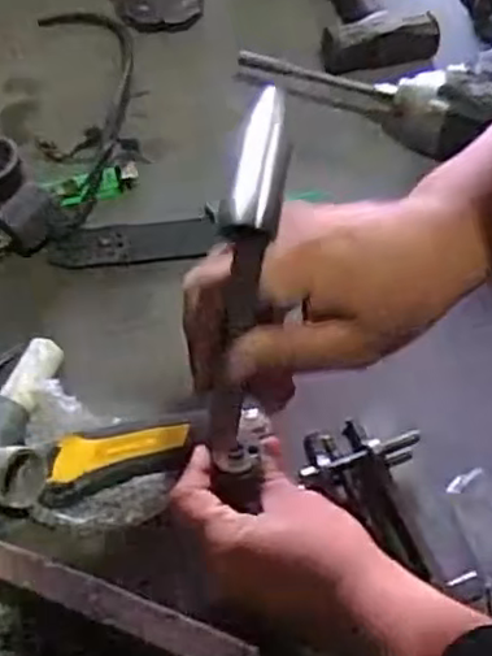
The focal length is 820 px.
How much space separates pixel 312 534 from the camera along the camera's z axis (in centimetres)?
44.2

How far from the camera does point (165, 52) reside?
2.775 feet

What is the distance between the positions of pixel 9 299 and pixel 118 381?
0.108 meters

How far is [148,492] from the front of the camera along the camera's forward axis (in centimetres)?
52.3

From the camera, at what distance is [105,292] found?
61.5 cm

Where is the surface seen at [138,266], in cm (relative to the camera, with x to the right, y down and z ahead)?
(-8.3, -4.7, 62.8)

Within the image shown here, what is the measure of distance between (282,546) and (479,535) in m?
0.148

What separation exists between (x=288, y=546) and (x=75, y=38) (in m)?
0.565

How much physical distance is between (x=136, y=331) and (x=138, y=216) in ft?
0.366

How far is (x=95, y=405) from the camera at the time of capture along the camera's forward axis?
0.581 meters

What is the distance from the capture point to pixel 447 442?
0.567 metres

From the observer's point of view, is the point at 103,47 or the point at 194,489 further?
the point at 103,47

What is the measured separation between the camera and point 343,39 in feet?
2.388

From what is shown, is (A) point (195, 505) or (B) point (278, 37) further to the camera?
(B) point (278, 37)

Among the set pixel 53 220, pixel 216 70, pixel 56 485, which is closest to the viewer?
pixel 56 485

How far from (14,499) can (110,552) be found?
0.074 metres

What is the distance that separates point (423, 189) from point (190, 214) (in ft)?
0.988

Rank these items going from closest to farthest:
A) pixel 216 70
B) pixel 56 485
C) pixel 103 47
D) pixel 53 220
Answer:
pixel 56 485 < pixel 53 220 < pixel 103 47 < pixel 216 70

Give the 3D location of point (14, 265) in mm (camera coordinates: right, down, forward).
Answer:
(-180, -49, 629)

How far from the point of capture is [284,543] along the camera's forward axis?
1.429 feet

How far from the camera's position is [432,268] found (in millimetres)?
368

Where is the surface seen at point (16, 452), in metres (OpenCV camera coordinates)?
(-0.143, 0.077, 0.505)

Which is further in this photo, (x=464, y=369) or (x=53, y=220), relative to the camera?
(x=53, y=220)
